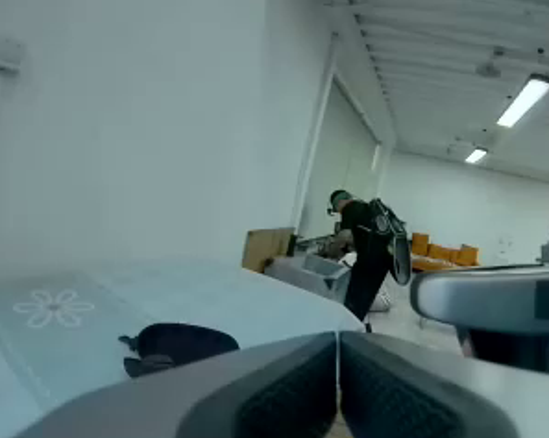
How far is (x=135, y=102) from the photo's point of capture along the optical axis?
899 mm

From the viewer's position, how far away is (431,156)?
4063 millimetres

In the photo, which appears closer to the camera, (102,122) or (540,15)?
(102,122)

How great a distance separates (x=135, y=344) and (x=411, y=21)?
2.52 metres

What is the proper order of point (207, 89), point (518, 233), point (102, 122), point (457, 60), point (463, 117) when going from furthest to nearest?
point (518, 233)
point (463, 117)
point (457, 60)
point (207, 89)
point (102, 122)

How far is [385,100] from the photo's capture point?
332.2 cm

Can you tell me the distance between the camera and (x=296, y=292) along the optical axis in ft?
2.73

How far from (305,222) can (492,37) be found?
92.51 inches

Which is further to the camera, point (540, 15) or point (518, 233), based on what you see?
point (518, 233)

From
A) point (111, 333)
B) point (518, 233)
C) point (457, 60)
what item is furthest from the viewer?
point (518, 233)

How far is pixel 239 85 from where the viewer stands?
1.31 metres

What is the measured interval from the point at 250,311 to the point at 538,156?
4772mm

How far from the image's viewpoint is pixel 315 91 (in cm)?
202.6

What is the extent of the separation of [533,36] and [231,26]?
2.09 meters

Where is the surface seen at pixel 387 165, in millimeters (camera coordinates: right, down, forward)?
(1894, -912, 4405)

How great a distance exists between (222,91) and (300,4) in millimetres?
895

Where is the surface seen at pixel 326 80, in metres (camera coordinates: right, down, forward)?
(0.384, -1.120, 2.062)

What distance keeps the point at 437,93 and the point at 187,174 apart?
2.91 metres

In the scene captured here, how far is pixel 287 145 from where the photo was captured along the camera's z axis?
6.226 ft

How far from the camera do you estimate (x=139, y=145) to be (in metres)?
0.96

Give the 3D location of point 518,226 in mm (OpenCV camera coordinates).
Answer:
(3948, 196, 3493)

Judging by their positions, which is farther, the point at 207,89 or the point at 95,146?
the point at 207,89

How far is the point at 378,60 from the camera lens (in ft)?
8.07
